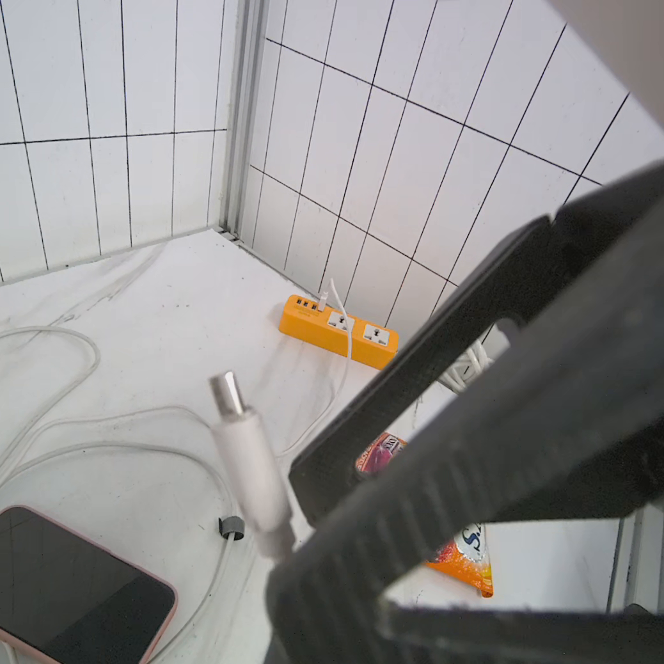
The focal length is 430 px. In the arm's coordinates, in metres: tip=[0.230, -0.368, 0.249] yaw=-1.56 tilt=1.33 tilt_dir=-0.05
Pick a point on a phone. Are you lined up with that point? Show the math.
Phone: pixel (29, 582)
Where the gripper would land if it went straight down: (291, 627)
Error right in the picture: about -0.125 m
Error up in the picture: about 0.094 m
Picture right, in the arm's axes = (cos(yaw), sin(yaw)) = (cos(-1.56), sin(-1.56)) = (0.011, -1.000)
Picture up, in the arm's axes = (-sin(yaw), cos(yaw)) = (1.000, 0.011)
Move = error right * picture right + error up * picture up = -0.125 * (0.011, -1.000) + 0.094 * (1.000, 0.011) = (0.093, 0.126) m
New position = tip + move = (0.230, -0.368) + (0.093, 0.126) = (0.323, -0.242) m
Length of the move = sqrt(0.093^2 + 0.126^2) = 0.157 m
Lined up (within 0.02 m)? 0.157 >= 0.02, so no
